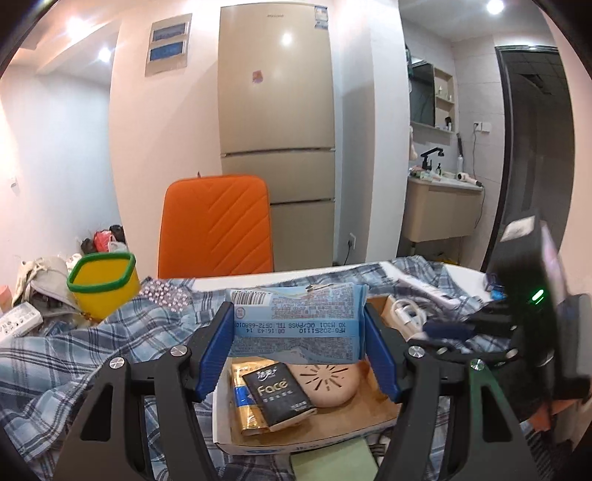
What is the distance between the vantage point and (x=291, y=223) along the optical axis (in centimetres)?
108.4

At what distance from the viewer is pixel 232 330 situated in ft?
0.345

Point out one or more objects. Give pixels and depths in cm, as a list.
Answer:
- gold pack (246, 407): 17.6 cm

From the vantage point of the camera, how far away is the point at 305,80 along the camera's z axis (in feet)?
2.665

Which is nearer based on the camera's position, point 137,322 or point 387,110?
point 137,322

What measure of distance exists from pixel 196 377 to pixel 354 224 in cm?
146.6

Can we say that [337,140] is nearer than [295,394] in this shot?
No

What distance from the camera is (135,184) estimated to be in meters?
1.287

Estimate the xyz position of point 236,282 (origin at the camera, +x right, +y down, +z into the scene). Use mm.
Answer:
(-114, 69, 431)

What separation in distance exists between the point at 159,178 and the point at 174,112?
0.466 meters

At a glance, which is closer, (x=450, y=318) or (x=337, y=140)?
(x=450, y=318)

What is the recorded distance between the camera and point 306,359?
0.343ft

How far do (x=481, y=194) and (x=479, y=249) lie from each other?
492 mm

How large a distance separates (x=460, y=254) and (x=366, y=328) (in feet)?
7.329

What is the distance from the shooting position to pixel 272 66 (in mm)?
758

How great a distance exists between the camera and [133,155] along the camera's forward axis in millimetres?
1196

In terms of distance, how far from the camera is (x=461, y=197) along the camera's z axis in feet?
4.192

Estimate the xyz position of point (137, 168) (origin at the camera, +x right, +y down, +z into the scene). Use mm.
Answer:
(-1099, -546, 1245)
